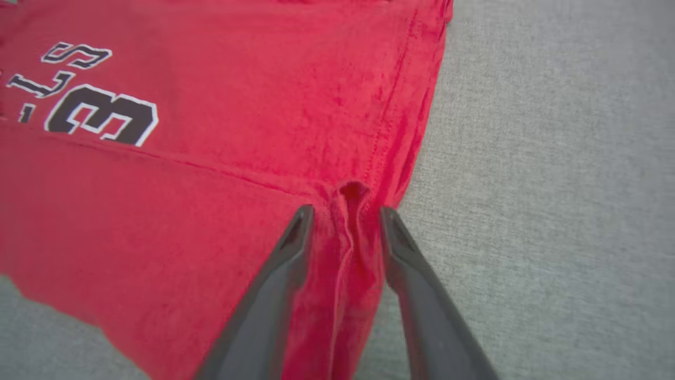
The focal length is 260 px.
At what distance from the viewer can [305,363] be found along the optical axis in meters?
0.10

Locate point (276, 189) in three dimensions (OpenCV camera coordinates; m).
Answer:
(-0.030, 0.000, 0.129)

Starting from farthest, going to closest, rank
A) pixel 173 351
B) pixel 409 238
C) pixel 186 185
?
pixel 186 185 > pixel 173 351 > pixel 409 238

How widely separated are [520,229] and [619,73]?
12.4 cm

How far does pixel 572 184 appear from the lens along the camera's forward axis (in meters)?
0.12

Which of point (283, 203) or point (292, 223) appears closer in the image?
point (292, 223)

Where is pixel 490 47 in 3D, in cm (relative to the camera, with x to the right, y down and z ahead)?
(9.4, -8.6, 15.6)

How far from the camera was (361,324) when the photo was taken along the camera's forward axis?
0.345 feet

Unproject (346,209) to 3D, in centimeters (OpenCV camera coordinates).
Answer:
(0.5, 1.0, 12.0)

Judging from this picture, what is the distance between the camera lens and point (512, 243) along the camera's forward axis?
0.358ft

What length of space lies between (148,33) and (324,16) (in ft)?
0.43

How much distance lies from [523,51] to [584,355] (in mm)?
159

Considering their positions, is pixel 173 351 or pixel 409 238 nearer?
pixel 409 238

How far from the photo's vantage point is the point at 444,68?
152 mm

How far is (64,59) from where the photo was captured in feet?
0.60

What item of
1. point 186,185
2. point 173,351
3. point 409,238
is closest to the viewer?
point 409,238

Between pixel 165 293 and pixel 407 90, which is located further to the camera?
pixel 407 90

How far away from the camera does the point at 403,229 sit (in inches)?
3.60

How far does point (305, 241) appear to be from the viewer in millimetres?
88

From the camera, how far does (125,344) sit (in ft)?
0.36

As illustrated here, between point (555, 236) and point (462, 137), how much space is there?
6.0 centimetres

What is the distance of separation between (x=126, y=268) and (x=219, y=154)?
70mm

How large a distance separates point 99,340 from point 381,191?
0.485 ft
